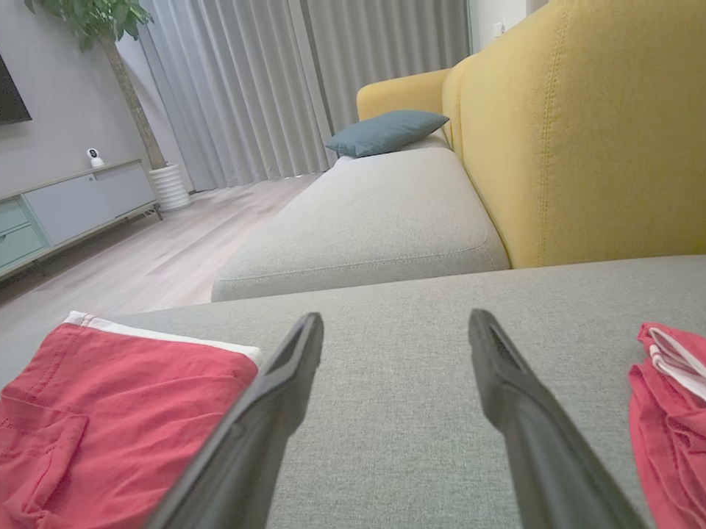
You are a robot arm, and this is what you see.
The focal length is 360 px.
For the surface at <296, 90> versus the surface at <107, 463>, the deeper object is the surface at <296, 90>.
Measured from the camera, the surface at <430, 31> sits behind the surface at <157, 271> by 1.3m.
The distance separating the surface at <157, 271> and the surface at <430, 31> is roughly 2.9m.
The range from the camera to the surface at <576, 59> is 0.4m.
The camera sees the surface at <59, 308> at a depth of 1.8m.
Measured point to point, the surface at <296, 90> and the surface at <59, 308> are 2.7m apart.
